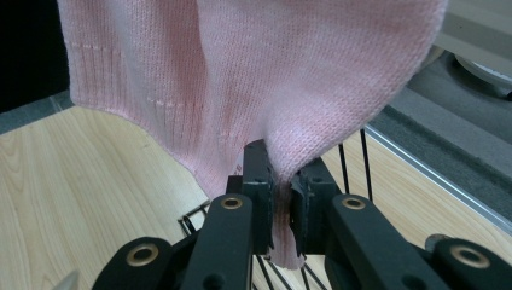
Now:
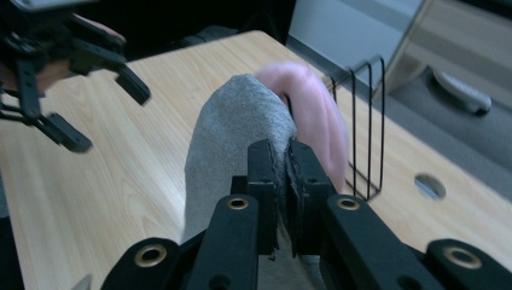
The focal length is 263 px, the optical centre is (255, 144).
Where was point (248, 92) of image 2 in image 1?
out of view
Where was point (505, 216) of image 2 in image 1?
out of view
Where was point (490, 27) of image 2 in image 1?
out of view
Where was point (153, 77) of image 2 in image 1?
[101, 123]
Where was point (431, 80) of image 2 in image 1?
[452, 62]
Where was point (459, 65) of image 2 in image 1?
[485, 49]
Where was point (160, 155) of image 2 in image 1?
[96, 235]
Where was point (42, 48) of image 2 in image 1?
out of view
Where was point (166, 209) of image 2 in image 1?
out of view
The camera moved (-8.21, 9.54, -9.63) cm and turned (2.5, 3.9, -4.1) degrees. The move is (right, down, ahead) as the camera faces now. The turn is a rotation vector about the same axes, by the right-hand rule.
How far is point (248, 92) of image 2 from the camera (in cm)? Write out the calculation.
Match in image 1: out of view, so can't triangulate
Depth by eye ≈ 12.3 cm
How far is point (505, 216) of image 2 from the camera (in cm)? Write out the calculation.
Match in image 1: out of view, so can't triangulate
Depth by eye ≈ 39.6 cm
